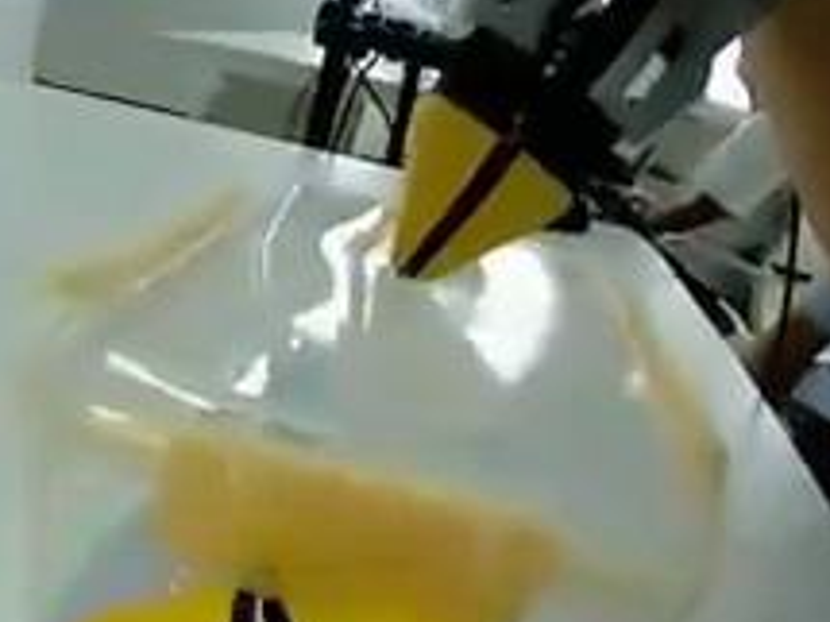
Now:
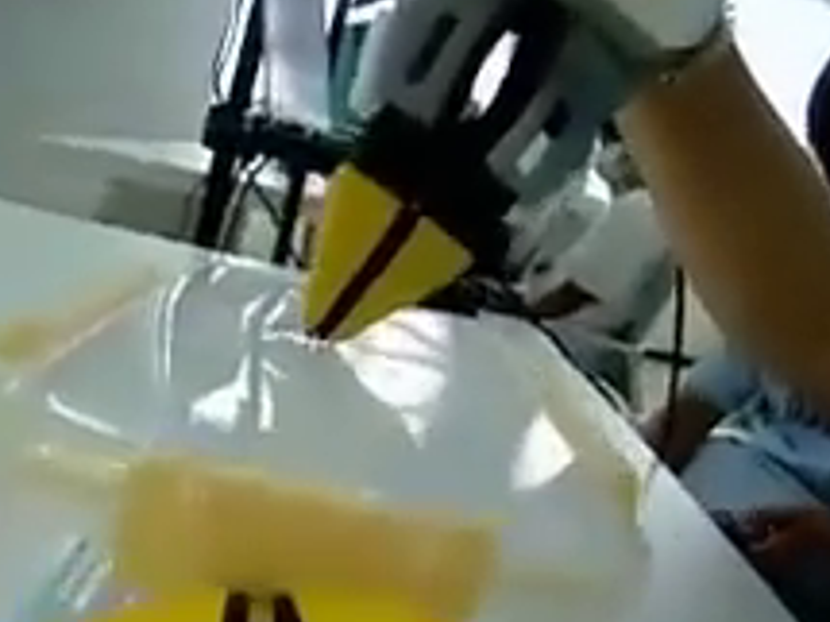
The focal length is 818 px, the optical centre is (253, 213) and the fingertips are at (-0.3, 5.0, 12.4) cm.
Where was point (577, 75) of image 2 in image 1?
out of view
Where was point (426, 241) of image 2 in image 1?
[522, 179]
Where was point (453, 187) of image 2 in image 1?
[554, 120]
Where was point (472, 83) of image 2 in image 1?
out of view
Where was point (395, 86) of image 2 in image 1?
[490, 7]
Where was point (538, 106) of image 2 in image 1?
[651, 28]
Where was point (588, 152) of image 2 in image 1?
[707, 75]
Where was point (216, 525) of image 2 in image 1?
[263, 502]
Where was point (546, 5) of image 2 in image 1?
out of view
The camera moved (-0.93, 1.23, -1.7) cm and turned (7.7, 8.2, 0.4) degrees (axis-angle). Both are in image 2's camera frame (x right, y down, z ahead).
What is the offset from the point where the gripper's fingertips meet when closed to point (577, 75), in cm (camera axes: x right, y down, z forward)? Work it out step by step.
Same point in image 1: out of view, so can't triangulate
Depth by eye ≈ 23.4 cm
Right of the camera ≈ 9.9 cm
Down from the camera ≈ -4.2 cm
From the fingertips = (right, down, depth) - fingertips = (9.9, -4.2, 23.4) - (-0.3, 5.0, 12.4) = (10.2, -9.2, 11.0) cm
Between the fingers? no
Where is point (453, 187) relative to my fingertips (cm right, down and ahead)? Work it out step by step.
Same point in image 1: (554, 120)
Lens distortion: small
Corrected for the turn = (554, 120) rotated by (-7.7, -8.2, -0.4) degrees = (425, 230)
Disparity in y = 230 - 187 = 43 px
Pixels from centre = 230 - 213 = 17 px
Depth = (focal length * move down - pixels from centre * move ahead) / disparity = (818 * 1.23 - 17 * (-1.7)) / 43 = (1006.14 - (-28.9)) / 43 = 1035.04 / 43 = 24.1 cm
Right of the camera = (x - centre x) * depth / focal length = (453 - 253) * 24.1 / 818 = 5.9 cm
Down from the camera = (y - centre y) * depth / focal length = (187 - 213) * 24.1 / 818 = -0.8 cm
From the fingertips = (right, down, depth) - fingertips = (5.9, -0.8, 24.1) - (-0.3, 5.0, 12.4) = (6.2, -5.8, 11.7) cm
Between the fingers? no
